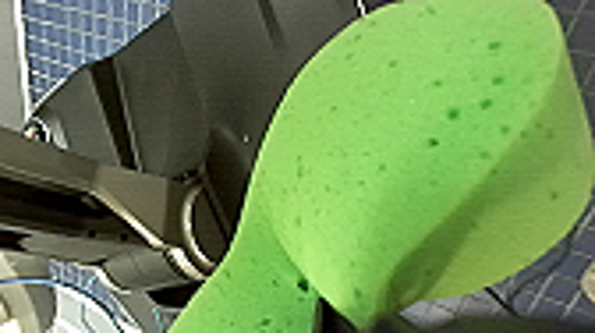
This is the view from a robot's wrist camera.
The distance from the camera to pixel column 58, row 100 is 53 centimeters.
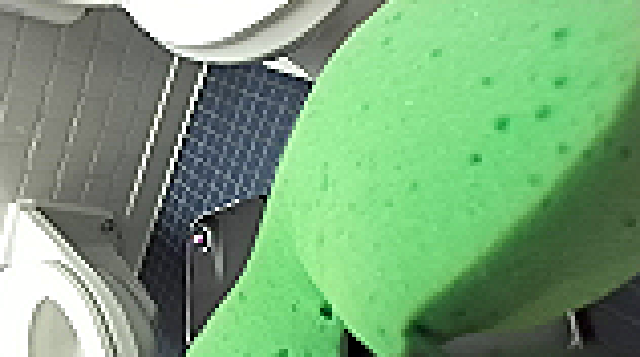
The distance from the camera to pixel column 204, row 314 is 69 centimeters.
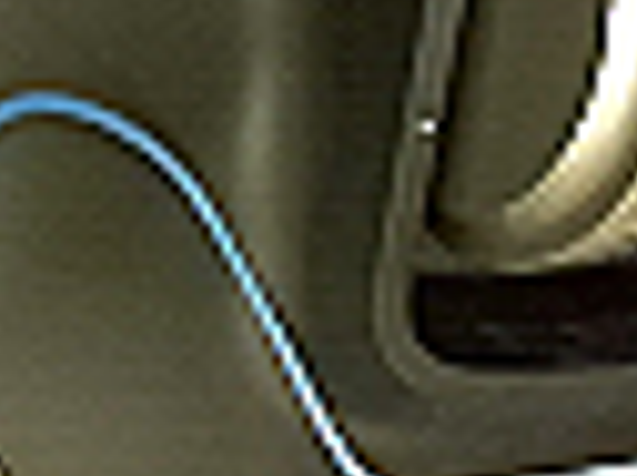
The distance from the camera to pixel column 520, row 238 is 24 centimeters.
